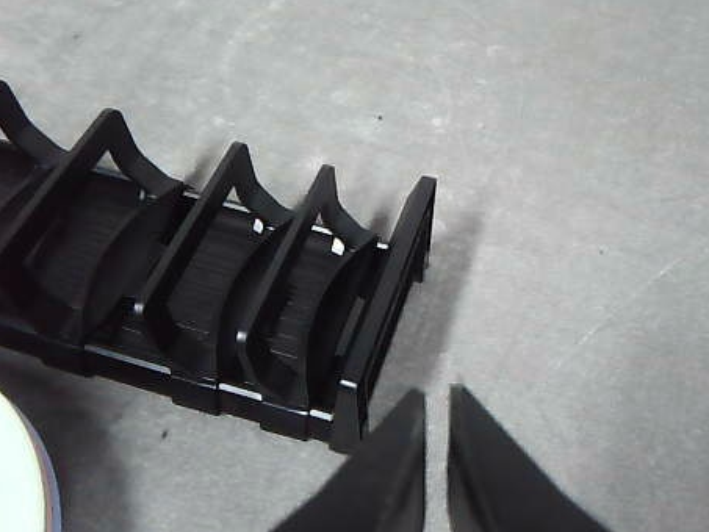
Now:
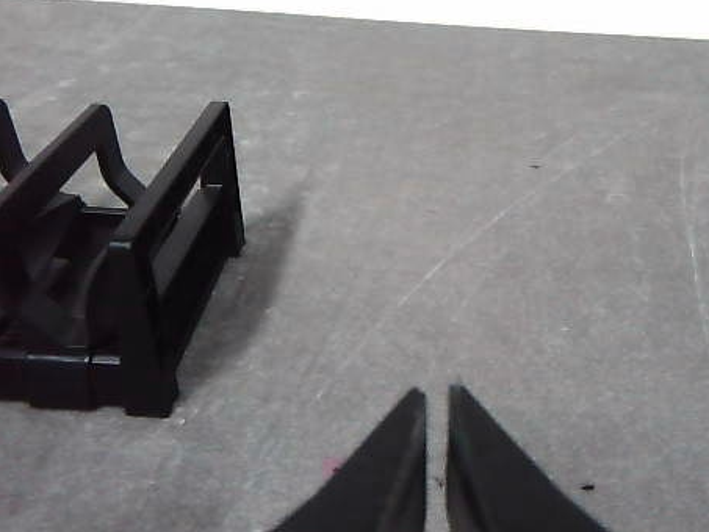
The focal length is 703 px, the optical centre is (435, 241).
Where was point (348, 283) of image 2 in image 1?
[512, 335]
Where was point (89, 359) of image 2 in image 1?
[308, 412]
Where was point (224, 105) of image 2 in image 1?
[433, 181]
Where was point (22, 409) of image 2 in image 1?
[254, 428]
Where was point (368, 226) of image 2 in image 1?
[539, 262]
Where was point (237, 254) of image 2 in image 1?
[420, 279]
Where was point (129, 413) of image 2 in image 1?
[332, 449]
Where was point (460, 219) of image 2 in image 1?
[627, 268]
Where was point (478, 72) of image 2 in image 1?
[684, 35]
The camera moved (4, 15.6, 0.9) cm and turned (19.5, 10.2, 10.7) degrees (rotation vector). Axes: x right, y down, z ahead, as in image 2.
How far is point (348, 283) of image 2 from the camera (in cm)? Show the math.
Same point in image 1: (512, 335)
Lens distortion: small
With the camera's turn undone = (512, 335) rotated by (-19.5, -10.2, -10.7) degrees = (429, 592)
Shift in y = 592 - 283 = 309 px
Pixels from centre = 592 - 241 = 351 px
Depth = (focal length · move down - pixels from centre · move ahead) / shift = (703 · 15.6 - 351 · 0.9) / 309 = (10966.8 - 315.9) / 309 = 10650.9 / 309 = 34.5 cm
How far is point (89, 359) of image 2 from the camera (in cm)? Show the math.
Same point in image 1: (308, 412)
Lens distortion: small
With the camera's turn undone = (308, 412) rotated by (-19.5, -10.2, -10.7) degrees = (206, 758)
Shift in y = 758 - 359 = 399 px
Pixels from centre = 758 - 241 = 517 px
Depth = (focal length · move down - pixels from centre · move ahead) / shift = (703 · 15.6 - 517 · 0.9) / 399 = (10966.8 - 465.3) / 399 = 10501.5 / 399 = 26.3 cm
